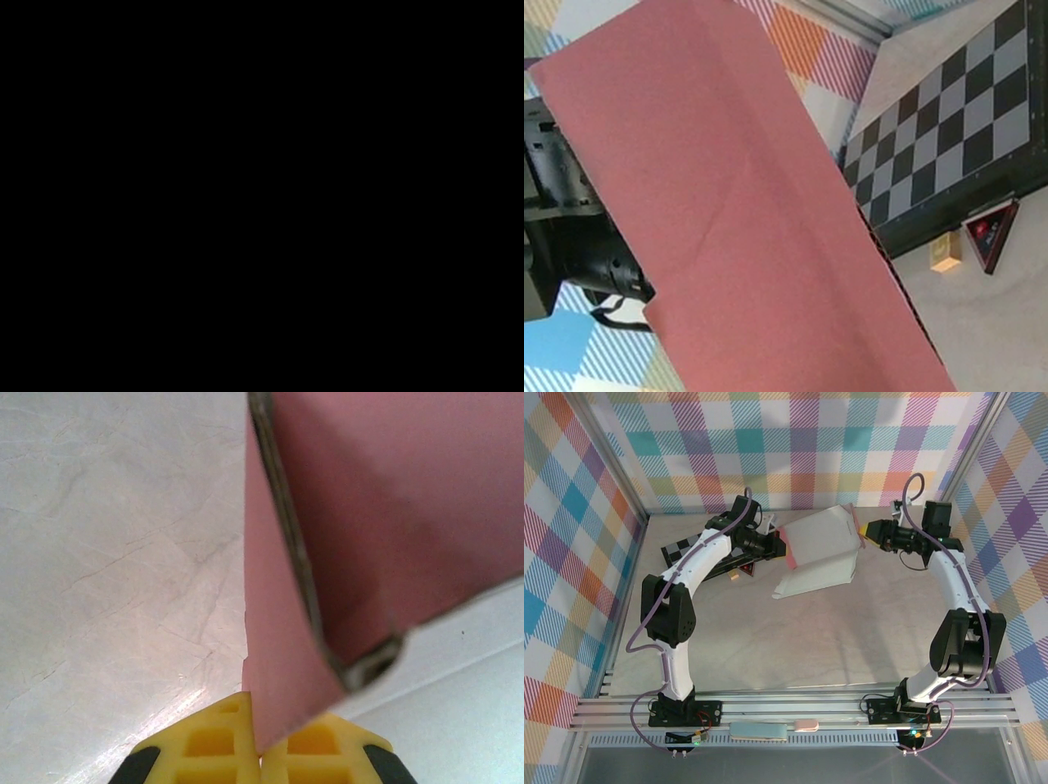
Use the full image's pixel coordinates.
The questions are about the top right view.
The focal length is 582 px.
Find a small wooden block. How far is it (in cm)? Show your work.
Pixel: (947, 257)
Edge pixels: (945, 234), (945, 271)
Span in the image = 271 − 234 = 37 px
Physical span ≈ 3.5 cm
Depth = focal length × physical span ÷ span in the image = 582 × 3.5 ÷ 37 = 55.1 cm
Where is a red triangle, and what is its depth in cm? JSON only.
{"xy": [992, 234], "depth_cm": 51.3}
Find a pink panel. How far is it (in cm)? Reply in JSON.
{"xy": [759, 257], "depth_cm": 9.2}
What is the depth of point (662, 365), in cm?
86.4
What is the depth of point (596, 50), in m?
0.092
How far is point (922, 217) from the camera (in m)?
0.567
